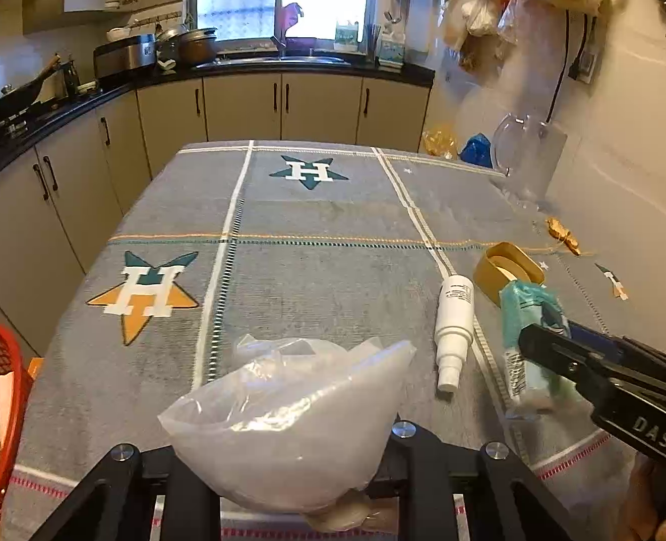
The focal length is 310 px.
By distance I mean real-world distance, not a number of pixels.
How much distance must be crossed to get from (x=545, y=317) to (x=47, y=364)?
33.7cm

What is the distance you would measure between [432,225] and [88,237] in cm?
118.5

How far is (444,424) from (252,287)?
17.5 cm

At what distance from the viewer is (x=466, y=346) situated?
0.196 m

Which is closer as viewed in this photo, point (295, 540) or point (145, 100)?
point (295, 540)

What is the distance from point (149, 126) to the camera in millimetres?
1226

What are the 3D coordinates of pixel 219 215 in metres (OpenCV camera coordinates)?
(-0.120, -0.060, 0.312)

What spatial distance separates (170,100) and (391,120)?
107.1cm

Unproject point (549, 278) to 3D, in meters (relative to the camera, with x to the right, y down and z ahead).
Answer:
(0.262, 0.005, 0.307)

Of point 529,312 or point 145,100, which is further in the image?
point 145,100

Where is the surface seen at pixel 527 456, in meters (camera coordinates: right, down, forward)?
(0.138, 0.124, 0.154)

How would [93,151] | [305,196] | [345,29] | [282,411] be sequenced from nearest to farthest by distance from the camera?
1. [282,411]
2. [305,196]
3. [93,151]
4. [345,29]

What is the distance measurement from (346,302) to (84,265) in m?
1.134

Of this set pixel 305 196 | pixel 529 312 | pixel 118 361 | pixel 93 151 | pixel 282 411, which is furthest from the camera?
pixel 93 151

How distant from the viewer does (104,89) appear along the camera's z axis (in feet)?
3.064

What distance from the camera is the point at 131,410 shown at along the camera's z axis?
0.147 metres

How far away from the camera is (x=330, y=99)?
50.46 inches

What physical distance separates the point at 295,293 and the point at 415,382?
0.114m

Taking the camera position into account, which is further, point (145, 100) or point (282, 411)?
point (145, 100)

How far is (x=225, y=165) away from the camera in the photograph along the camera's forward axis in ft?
1.342

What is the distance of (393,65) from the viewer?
1489 mm

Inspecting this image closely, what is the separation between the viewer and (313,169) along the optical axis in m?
0.422

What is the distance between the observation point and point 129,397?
153 millimetres
